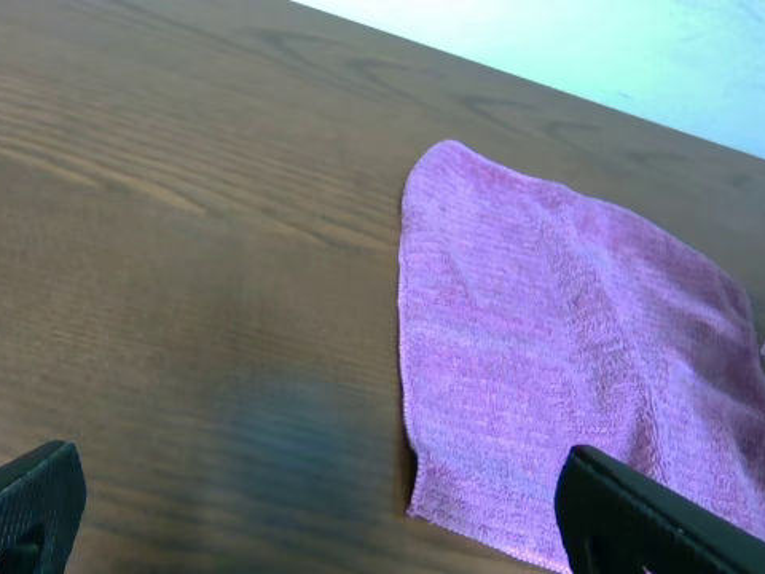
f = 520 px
1. Exercise: find the lateral displacement from the fingertips to the cloth near (579,335).
A) right by 6.6 inches
B) left by 6.6 inches
A
2. Does the TCP fall short of the cloth near (579,335) after 10 inches along its heading?
A) No
B) Yes
A
